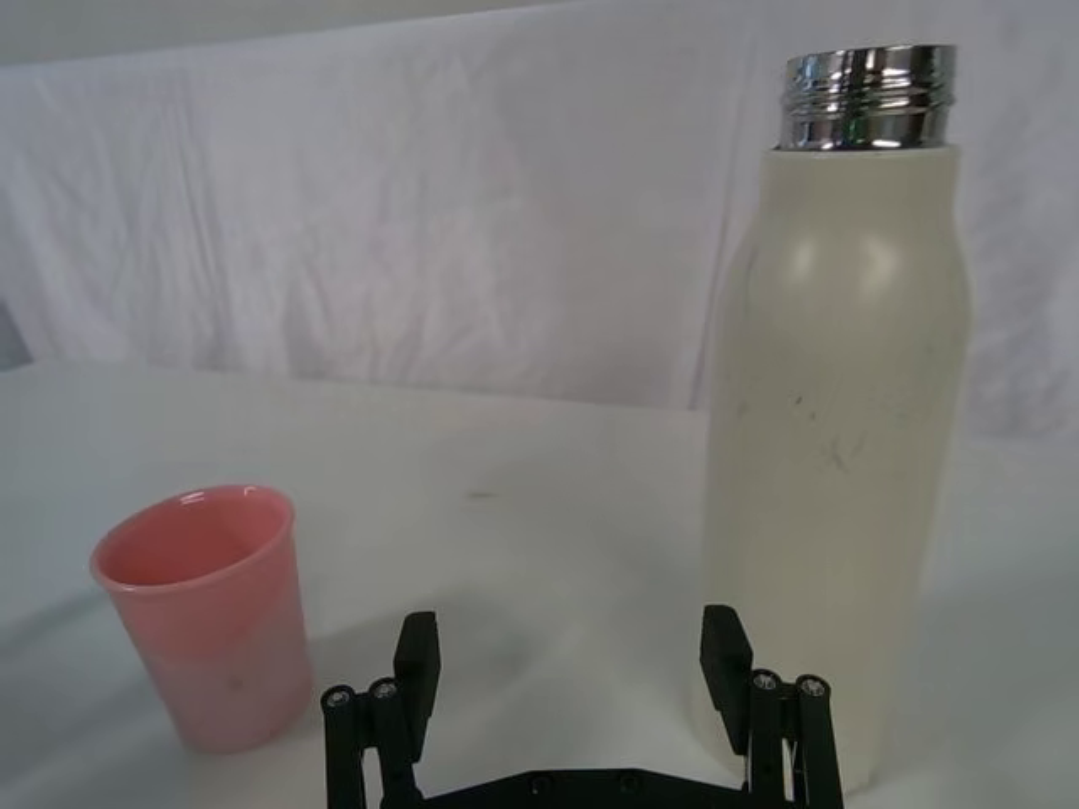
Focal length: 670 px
The span of the cup lid along its longest direction is 10.1 centimeters.
The distance between the lens and the thermos is 16.8 centimeters.
